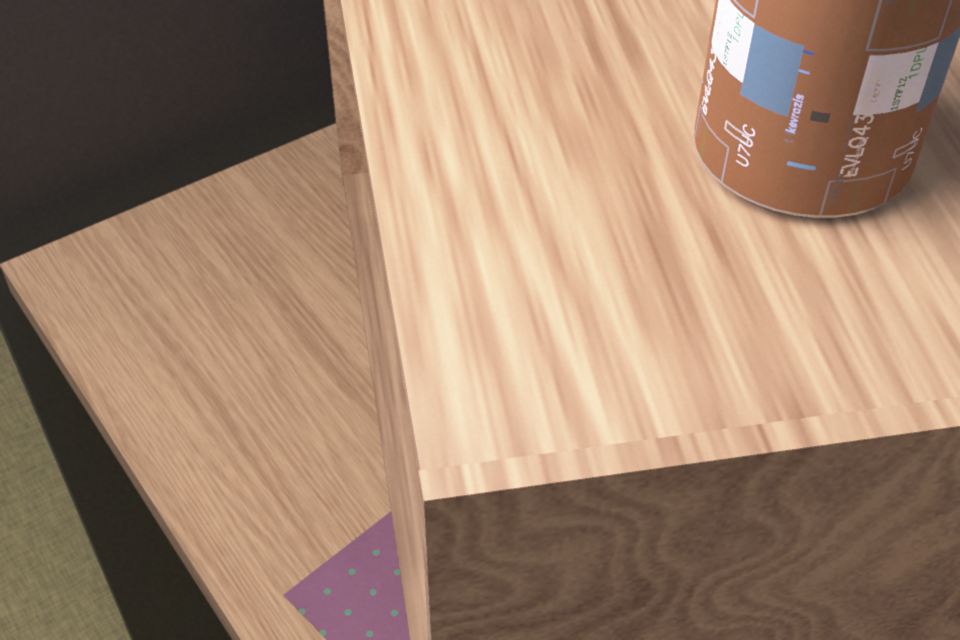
**Question:** Estimate how far from the lens point (943, 226) is. Answer in millimeters.
**Answer:** 392 millimetres.

**Question:** I need to know: is point (36, 6) nearer the camera than point (958, 16) is? True or false?
**Answer:** False.

**Question:** How far off is point (203, 630) from whoever took this picture? Answer in millimeters.
**Answer:** 1274 millimetres.

**Question:** Depth estimate for point (713, 168), please. Answer in millimeters.
**Answer:** 400 millimetres.

**Question:** From where this photo was taken, how far away is point (935, 602)? Answer in millimeters.
**Answer:** 414 millimetres.

**Question:** Camera-to-point (453, 307) range? Answer in millimeters.
**Answer:** 367 millimetres.

